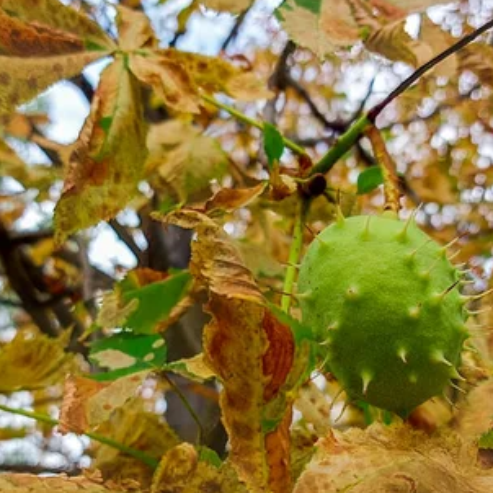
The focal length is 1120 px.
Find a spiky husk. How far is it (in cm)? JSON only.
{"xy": [384, 310], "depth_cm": 29.0}
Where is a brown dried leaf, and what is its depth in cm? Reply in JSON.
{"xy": [105, 155], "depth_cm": 35.4}
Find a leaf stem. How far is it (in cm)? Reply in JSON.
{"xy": [28, 415], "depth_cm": 35.4}
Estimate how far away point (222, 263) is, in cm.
27.8
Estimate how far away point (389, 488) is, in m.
0.266
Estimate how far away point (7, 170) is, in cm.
49.7
